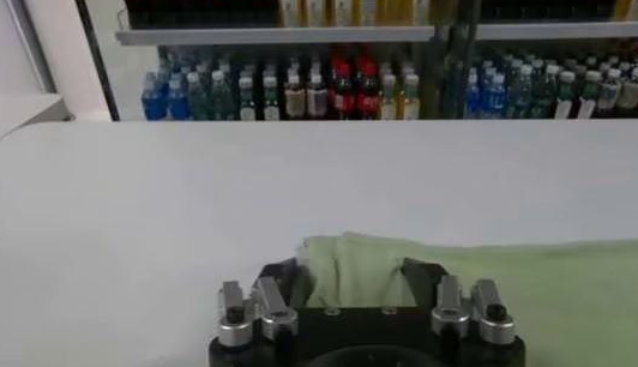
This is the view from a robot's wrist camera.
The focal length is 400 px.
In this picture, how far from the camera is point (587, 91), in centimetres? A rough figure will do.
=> 119 cm.
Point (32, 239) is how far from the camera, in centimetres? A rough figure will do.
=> 26 cm.
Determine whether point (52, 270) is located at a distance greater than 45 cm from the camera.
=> No.
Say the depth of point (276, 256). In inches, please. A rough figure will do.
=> 10 in.
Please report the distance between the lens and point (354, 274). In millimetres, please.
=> 230 mm.
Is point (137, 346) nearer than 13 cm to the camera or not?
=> No.
